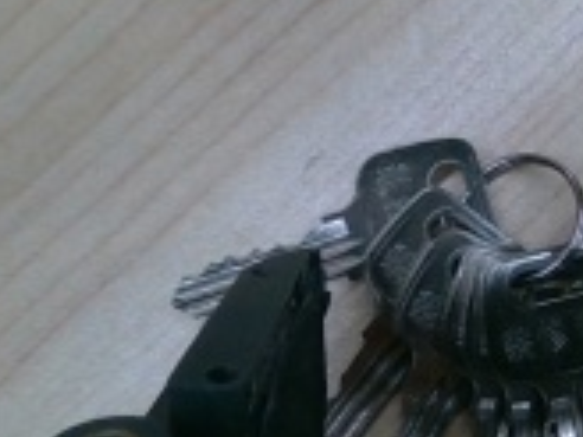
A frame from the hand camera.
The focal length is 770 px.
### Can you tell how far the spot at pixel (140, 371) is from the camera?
approx. 13 centimeters

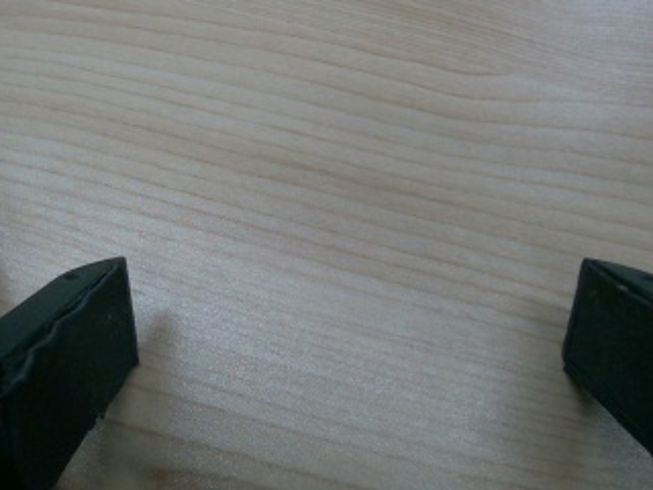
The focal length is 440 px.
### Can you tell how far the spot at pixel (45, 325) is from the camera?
approx. 6 centimeters

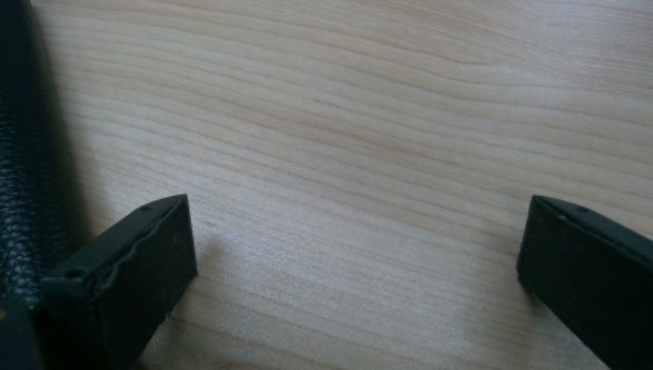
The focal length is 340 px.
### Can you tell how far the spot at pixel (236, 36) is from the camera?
approx. 14 centimeters

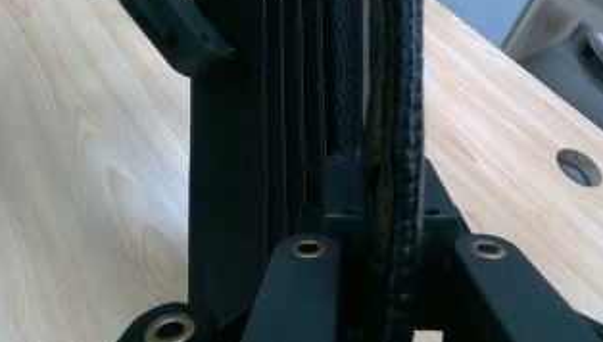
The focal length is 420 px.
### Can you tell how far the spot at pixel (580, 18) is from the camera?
approx. 117 centimeters

